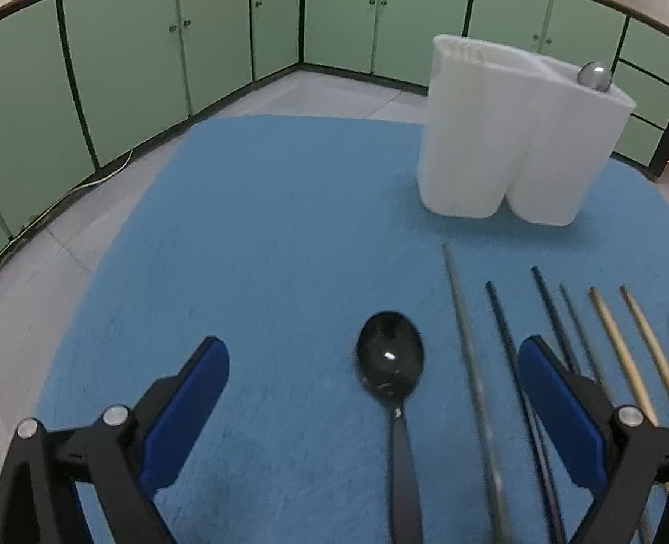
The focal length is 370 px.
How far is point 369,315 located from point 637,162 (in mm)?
1916

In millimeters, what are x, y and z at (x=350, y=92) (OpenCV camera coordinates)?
(68, -912, 1702)

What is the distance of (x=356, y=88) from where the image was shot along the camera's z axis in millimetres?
1756

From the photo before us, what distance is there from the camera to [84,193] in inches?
43.94

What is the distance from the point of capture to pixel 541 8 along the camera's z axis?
108.6 cm

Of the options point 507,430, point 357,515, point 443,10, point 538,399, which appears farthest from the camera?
point 443,10

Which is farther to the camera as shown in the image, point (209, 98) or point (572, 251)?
point (209, 98)

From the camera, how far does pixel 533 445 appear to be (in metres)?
0.149

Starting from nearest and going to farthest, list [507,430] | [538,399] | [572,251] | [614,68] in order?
[538,399] → [507,430] → [572,251] → [614,68]

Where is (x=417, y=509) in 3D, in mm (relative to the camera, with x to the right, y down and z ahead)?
(32, 103, 129)

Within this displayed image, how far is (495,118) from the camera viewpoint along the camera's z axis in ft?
0.642

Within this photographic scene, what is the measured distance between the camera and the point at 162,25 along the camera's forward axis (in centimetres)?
102.6

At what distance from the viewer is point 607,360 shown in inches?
7.00

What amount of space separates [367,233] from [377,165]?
0.091m

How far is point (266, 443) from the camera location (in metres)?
0.157

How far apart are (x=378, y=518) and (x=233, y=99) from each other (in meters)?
1.867

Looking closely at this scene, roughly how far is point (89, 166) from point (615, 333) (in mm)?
1479

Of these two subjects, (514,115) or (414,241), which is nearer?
(514,115)

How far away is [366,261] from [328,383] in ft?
0.288

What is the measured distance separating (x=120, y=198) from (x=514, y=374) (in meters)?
1.294

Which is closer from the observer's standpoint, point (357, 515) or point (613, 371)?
point (357, 515)

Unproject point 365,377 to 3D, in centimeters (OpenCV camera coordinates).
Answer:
(1.4, 5.2, 17.3)

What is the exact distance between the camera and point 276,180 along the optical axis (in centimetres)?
29.3
